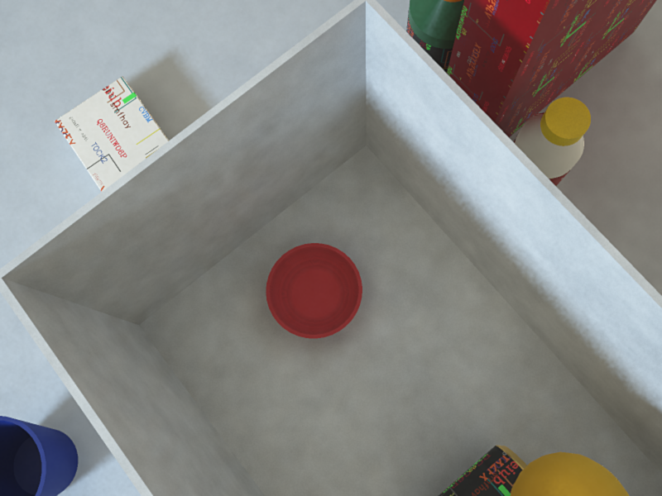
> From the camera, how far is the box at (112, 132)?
It's 576mm away.
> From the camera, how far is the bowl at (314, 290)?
It's 555mm away.
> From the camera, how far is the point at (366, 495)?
It's 520mm away.
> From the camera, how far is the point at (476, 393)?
It's 533mm away.
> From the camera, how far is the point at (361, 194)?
It's 577mm away.
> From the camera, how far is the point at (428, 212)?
It's 564mm away.
